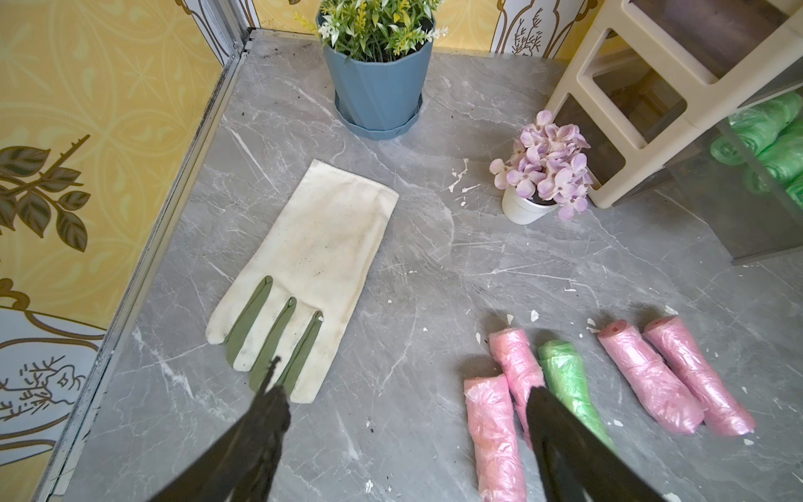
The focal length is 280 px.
1. How far left or right, up or down, and forward or back must the fingertips move to reach the pink rolls seen at (494, 434)?
[A] left 8.1 cm, then down 16.9 cm, then forward 9.0 cm
[B] right 8.1 cm, then down 16.9 cm, then forward 9.0 cm
[C] left 8.1 cm, then up 16.9 cm, then forward 9.0 cm
[D] right 8.1 cm, then up 16.9 cm, then forward 9.0 cm
[B]
